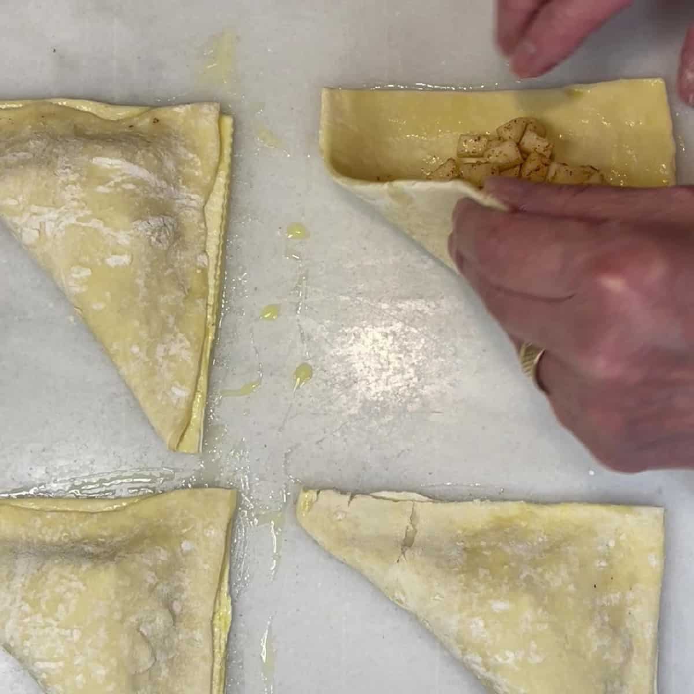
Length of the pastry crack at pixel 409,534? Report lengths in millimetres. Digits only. 21
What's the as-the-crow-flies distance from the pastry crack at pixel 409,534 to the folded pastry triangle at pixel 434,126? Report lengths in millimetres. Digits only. 149
